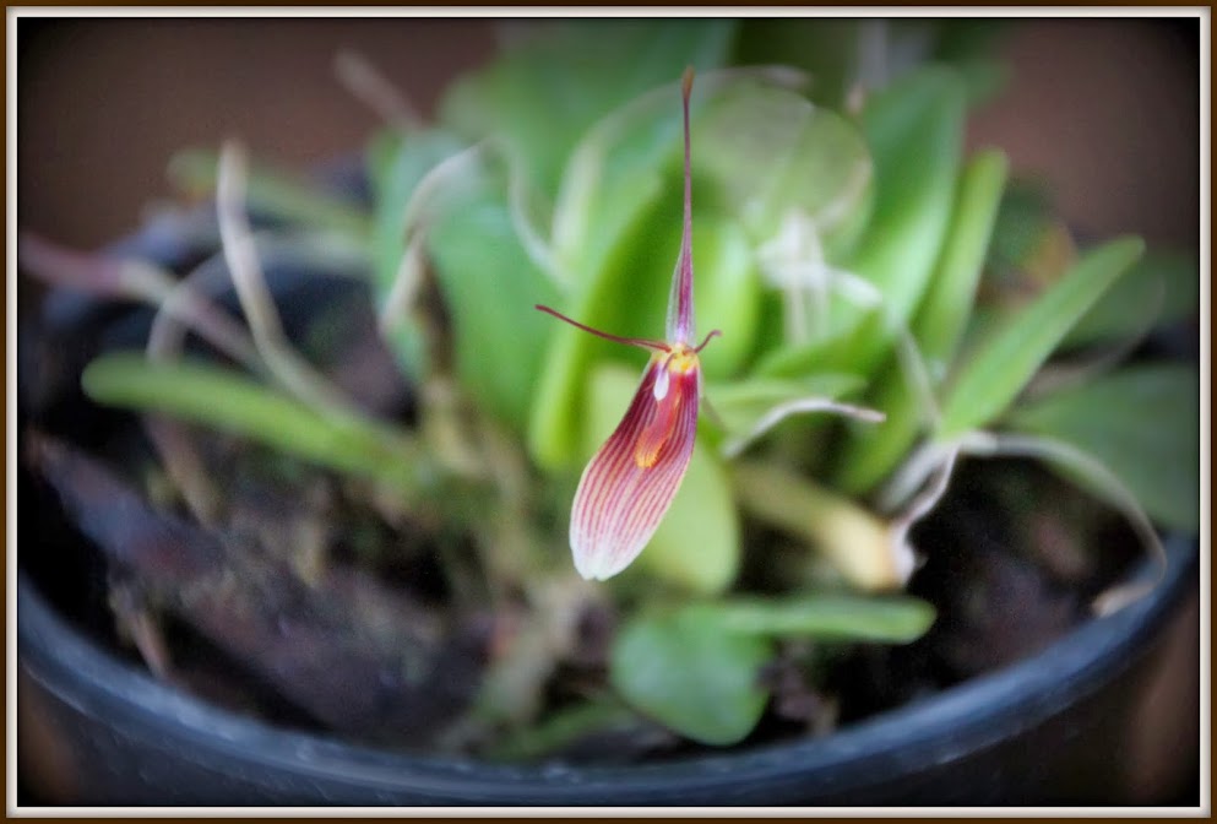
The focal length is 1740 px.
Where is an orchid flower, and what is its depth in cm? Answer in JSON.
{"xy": [644, 426], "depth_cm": 14.4}
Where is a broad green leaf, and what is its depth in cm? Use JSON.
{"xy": [257, 416], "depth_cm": 19.4}
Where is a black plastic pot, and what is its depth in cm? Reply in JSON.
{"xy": [849, 765], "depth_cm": 16.3}
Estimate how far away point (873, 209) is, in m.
0.187
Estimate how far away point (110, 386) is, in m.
0.195
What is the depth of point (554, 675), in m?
0.188
